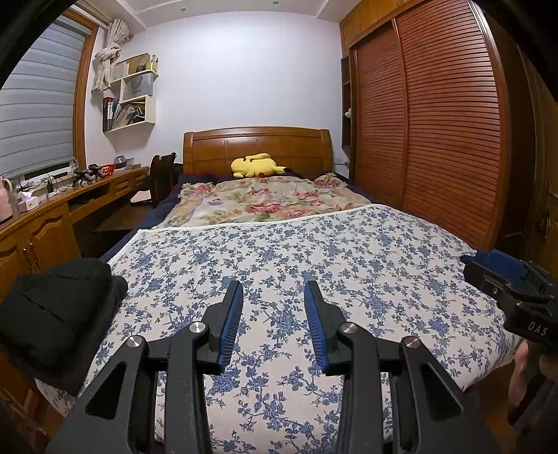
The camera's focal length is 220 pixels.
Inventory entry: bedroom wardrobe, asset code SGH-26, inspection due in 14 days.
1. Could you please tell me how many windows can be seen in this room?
There is one window in view.
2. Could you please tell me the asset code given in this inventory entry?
The asset code is SGH-26.
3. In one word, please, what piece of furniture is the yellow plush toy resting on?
Bed
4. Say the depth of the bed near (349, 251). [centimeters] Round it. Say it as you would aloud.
sixty-nine centimetres
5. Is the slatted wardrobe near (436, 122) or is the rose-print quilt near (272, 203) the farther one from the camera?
the rose-print quilt
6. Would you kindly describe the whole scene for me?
This is a bright bedroom with white walls and a lot of brown wooden furniture. A large surface covered in floral fabric fills the middle of the room, with a desk along the left side and a tall wardrobe on the right. Black gripper fingers reach in from the bottom of the view.
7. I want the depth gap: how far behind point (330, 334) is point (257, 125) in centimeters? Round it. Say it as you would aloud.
one hundred seventy-seven centimetres
